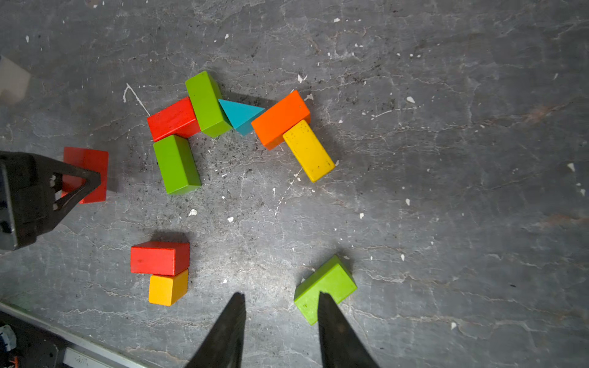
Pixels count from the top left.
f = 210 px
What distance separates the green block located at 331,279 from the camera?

20.7 centimetres

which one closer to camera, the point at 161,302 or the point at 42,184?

the point at 42,184

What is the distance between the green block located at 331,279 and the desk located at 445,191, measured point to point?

15.0 centimetres

